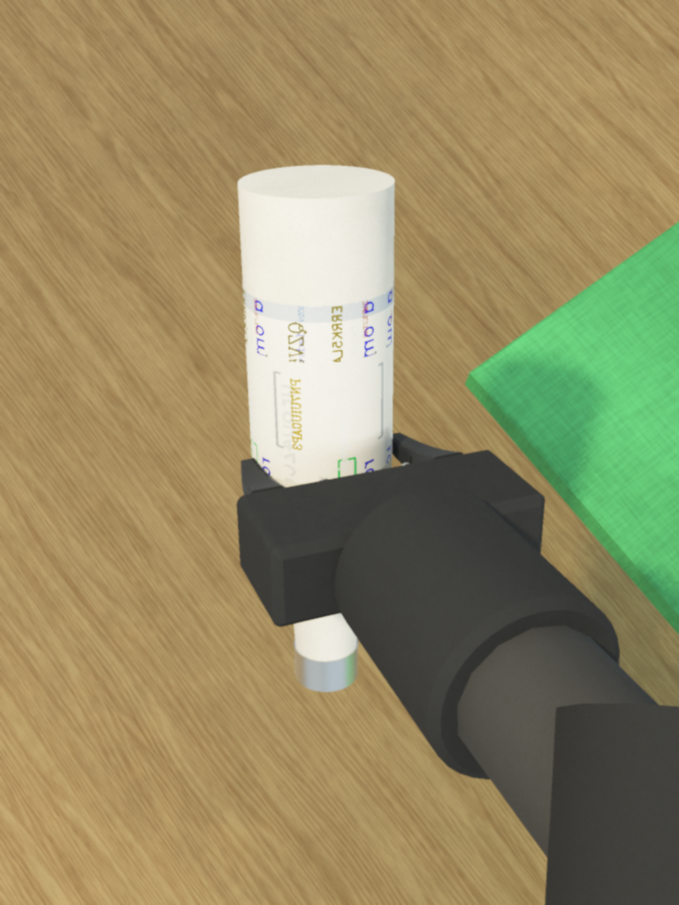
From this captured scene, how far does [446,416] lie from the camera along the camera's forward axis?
5.986 ft

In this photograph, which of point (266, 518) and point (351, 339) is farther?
point (351, 339)

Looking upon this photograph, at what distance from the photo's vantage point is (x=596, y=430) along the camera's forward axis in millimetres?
864

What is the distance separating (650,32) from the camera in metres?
2.097

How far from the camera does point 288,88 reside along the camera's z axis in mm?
2017

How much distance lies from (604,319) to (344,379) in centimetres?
52.7

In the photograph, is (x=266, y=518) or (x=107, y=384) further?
(x=107, y=384)

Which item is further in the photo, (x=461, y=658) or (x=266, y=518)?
(x=266, y=518)

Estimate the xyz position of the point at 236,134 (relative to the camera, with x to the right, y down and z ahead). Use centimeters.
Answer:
(-18.7, -57.7, 198.0)

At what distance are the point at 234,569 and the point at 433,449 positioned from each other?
1.302 metres

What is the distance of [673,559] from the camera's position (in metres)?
0.834

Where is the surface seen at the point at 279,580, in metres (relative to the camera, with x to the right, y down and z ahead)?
(-0.020, 0.043, 0.368)

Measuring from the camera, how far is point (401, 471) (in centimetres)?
41.5

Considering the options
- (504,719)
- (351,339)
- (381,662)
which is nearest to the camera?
(504,719)

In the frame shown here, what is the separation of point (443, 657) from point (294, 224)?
0.172m

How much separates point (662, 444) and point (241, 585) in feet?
3.187

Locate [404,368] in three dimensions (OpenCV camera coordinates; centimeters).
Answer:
(11.0, -14.3, 184.9)

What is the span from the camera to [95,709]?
164.7cm

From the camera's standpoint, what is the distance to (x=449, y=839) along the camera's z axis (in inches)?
63.44

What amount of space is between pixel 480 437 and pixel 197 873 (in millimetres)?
808

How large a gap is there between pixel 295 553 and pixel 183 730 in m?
1.351

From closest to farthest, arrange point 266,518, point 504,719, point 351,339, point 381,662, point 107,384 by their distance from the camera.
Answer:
point 504,719
point 381,662
point 266,518
point 351,339
point 107,384

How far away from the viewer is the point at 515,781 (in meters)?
0.281
